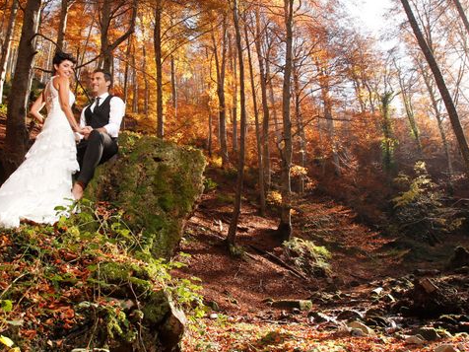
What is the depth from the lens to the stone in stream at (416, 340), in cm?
518.0
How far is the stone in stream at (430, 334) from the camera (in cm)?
548.0
